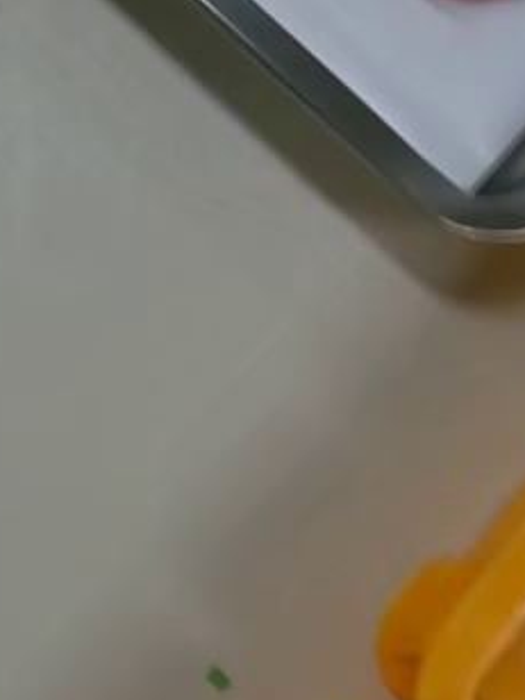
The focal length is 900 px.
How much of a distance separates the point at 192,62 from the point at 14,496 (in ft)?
0.469

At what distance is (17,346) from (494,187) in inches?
6.19

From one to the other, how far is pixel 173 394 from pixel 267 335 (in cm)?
3.4

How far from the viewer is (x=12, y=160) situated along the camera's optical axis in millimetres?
276

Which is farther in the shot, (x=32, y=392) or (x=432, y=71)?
(x=432, y=71)

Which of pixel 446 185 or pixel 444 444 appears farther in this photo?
pixel 444 444

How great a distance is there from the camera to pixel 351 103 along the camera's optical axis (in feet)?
0.874

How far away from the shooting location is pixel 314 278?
28.4cm

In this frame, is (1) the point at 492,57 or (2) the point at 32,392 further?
(1) the point at 492,57

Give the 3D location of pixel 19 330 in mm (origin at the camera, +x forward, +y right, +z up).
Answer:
(271, -73, 5)

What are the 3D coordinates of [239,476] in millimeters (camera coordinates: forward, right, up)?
(274, -7, -39)

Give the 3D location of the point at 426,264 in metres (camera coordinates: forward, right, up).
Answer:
(0.289, 0.051, 0.026)

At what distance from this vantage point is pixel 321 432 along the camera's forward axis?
280 mm

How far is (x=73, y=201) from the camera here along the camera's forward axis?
0.910ft

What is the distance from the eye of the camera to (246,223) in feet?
0.931

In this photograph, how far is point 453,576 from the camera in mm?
272

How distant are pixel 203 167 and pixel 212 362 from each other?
0.196 feet

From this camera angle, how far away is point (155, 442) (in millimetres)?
273

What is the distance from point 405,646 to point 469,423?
7.4 cm

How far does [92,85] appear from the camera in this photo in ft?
0.925

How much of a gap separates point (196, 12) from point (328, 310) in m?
0.099
